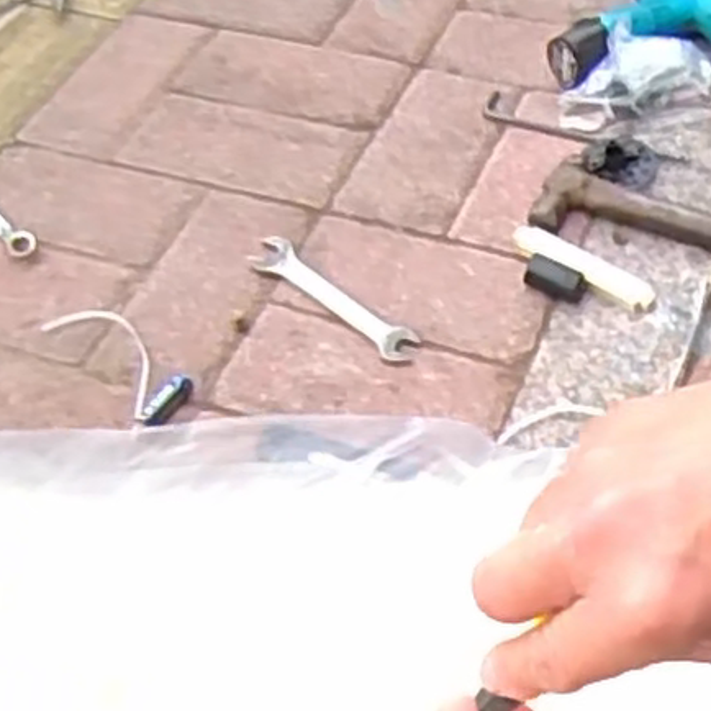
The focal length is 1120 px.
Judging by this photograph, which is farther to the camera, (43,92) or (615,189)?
(43,92)

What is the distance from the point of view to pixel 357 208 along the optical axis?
854mm

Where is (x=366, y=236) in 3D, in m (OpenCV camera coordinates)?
(0.008, -0.088, 0.833)

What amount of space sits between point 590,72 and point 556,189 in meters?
0.135

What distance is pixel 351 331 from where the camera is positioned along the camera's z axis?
0.775m

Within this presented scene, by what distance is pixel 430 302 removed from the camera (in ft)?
2.566

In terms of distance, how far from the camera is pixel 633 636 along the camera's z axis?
271 mm

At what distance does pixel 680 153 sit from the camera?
0.875 metres

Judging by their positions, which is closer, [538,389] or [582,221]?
[538,389]

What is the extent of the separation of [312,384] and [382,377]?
0.047 meters

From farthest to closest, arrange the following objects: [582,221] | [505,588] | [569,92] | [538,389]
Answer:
1. [569,92]
2. [582,221]
3. [538,389]
4. [505,588]

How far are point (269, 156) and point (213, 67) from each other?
12.9cm

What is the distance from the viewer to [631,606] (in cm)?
26.9

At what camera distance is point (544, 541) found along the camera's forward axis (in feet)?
0.959

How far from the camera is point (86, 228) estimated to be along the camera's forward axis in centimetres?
85.8

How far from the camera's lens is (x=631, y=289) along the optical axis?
0.776m

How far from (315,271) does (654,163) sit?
11.11 inches

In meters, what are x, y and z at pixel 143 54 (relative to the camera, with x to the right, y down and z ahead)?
(-0.185, -0.263, 0.991)

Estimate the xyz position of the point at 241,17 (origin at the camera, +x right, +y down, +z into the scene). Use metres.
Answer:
(-0.102, -0.306, 1.023)

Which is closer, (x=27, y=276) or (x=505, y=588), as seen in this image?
(x=505, y=588)

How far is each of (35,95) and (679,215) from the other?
54.2 cm

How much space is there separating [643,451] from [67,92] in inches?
30.70

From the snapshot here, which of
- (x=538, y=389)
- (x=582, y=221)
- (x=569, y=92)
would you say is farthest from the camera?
(x=569, y=92)
